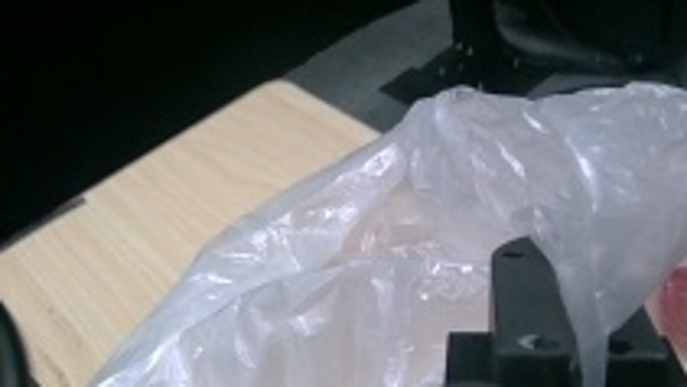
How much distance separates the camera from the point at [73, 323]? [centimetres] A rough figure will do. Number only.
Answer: 61
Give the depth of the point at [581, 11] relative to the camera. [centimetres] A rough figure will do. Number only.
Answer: 168
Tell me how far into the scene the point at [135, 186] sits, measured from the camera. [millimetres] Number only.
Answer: 723
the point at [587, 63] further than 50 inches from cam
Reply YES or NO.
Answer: YES
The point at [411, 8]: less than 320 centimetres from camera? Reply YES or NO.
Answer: YES
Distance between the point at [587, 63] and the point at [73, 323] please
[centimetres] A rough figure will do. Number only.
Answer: 147
